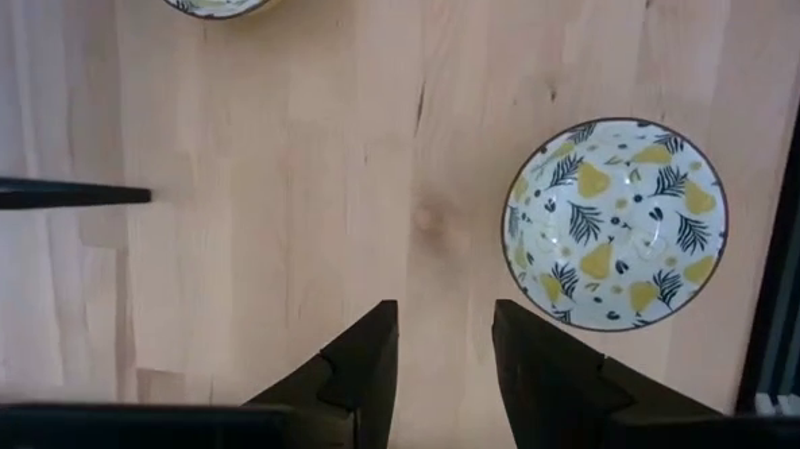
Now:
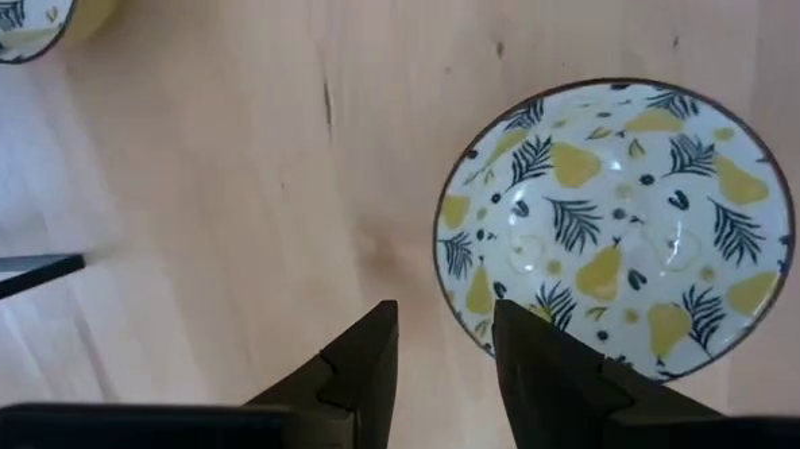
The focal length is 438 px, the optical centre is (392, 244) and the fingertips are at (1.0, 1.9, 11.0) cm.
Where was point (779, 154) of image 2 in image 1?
[724, 181]
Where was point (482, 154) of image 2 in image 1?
[547, 153]
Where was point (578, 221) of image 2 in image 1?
[586, 222]
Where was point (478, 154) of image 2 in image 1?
[546, 152]
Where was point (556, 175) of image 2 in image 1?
[578, 187]
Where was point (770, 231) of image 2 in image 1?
[714, 229]
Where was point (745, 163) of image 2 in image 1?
[704, 185]
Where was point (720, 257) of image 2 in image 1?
[680, 250]
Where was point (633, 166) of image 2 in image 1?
[630, 187]
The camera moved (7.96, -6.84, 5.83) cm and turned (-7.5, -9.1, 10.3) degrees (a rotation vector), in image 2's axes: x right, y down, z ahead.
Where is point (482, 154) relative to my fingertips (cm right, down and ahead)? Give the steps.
Same point in image 1: (547, 153)
Lens distortion: small
Without the rotation = (547, 153) rotated by (7.5, 9.1, -10.3) degrees = (612, 46)
Parallax in x = 612 − 482 = 130 px
Pixels from centre = 612 − 392 = 220 px
Depth = (focal length × move right − pixels from centre × move ahead) ÷ parallax = (438 × 7.96 − 220 × 5.83) ÷ 130 = (3486.48 − 1282.6) ÷ 130 = 2203.88 ÷ 130 = 17.0 cm
Right of the camera = (x − centre x) × depth ÷ focal length = (482 − 392) × 17.0 ÷ 438 = 3.5 cm
Down from the camera = (y − centre y) × depth ÷ focal length = (154 − 244) × 17.0 ÷ 438 = -3.5 cm
Offset = (right, down, depth) − fingertips = (3.5, -3.5, 17.0) − (1.0, 1.9, 11.0) = (2.5, -5.4, 6.0) cm
If I closed now, would that point be between the fingertips? no
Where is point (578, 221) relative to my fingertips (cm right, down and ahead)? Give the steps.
Same point in image 1: (586, 222)
Lens distortion: small
Without the rotation = (586, 222) rotated by (7.5, 9.1, -10.3) degrees = (668, 114)
Parallax in y = 114 − 221 = -107 px
Pixels from centre = 114 − 244 = -130 px
Depth = (focal length × move down − pixels from centre × move ahead) ÷ parallax = (438 × (-6.84) − (-130) × 5.83) ÷ (-107) = (-2995.92 − (-757.9)) ÷ (-107) = -2238.02 ÷ (-107) = 20.9 cm
Right of the camera = (x − centre x) × depth ÷ focal length = (578 − 392) × 20.9 ÷ 438 = 8.9 cm
Down from the camera = (y − centre y) × depth ÷ focal length = (221 − 244) × 20.9 ÷ 438 = -1.1 cm
Offset = (right, down, depth) − fingertips = (8.9, -1.1, 20.9) − (1.0, 1.9, 11.0) = (7.9, -3.0, 9.9) cm
If I closed now, would that point be between the fingertips? no
